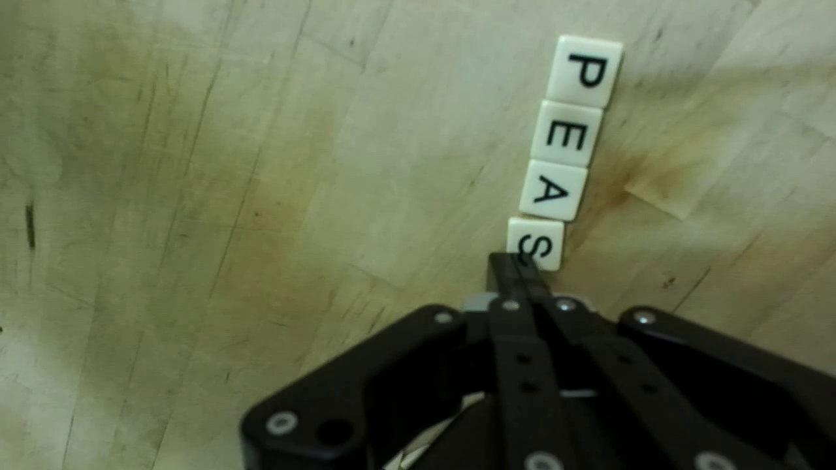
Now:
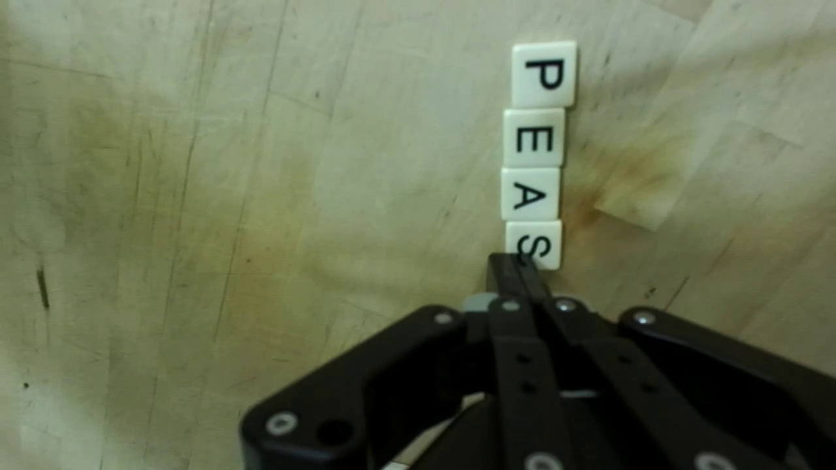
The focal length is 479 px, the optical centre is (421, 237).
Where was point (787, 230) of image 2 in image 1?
[816, 229]
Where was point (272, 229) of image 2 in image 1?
[286, 183]
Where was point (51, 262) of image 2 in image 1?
[43, 198]
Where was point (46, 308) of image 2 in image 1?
[31, 248]
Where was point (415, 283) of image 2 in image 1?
[430, 253]
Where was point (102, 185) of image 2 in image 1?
[109, 119]
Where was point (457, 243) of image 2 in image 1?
[479, 215]
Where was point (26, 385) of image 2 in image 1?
[1, 329]
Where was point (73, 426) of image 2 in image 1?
[46, 378]
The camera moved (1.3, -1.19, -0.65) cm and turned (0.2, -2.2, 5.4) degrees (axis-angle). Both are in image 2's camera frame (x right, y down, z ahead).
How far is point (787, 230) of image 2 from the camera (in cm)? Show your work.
Match in image 1: (816, 229)
Lens distortion: small
Corrected for the turn = (816, 229) rotated by (-0.2, 2.2, -5.4) degrees = (845, 191)
Disparity in x = 845 − 787 = 58 px
Pixels from centre = 845 − 421 = 424 px
Depth = (focal length × move right − pixels from centre × move ahead) ÷ disparity = (479 × 1.3 − 424 × (-0.65)) ÷ 58 = (622.7 − (-275.6)) ÷ 58 = 898.3 ÷ 58 = 15.5 cm
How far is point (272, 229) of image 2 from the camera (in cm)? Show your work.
Match in image 1: (286, 183)
Lens distortion: small
Corrected for the turn = (286, 183) rotated by (-0.2, 2.2, -5.4) degrees = (301, 197)
Disparity in y = 197 − 229 = -32 px
Pixels from centre = 197 − 237 = -40 px
Depth = (focal length × move down − pixels from centre × move ahead) ÷ disparity = (479 × (-1.19) − (-40) × (-0.65)) ÷ (-32) = (-570.01 − 26) ÷ (-32) = -596.01 ÷ (-32) = 18.6 cm
